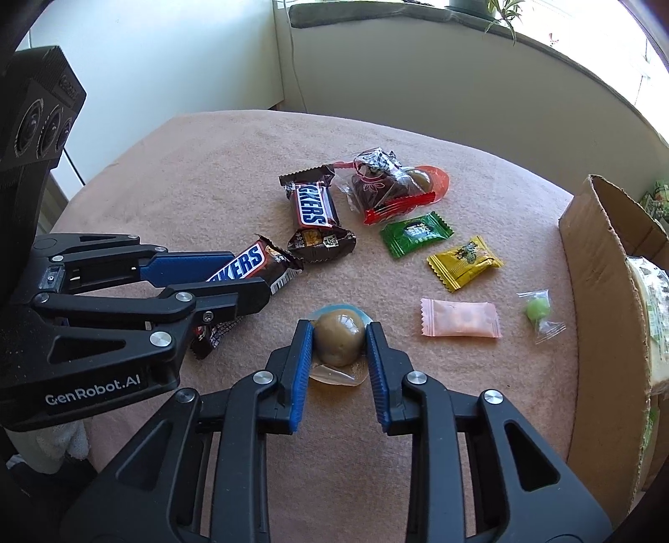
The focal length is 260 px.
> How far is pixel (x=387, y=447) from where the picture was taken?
about 9.0 centimetres
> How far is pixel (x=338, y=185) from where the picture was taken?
about 19.6 centimetres
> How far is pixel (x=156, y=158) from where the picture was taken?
about 25.9 centimetres
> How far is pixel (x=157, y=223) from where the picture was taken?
about 18.3 centimetres
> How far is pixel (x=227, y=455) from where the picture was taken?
about 4.5 centimetres
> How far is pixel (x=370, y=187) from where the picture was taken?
about 15.8 centimetres
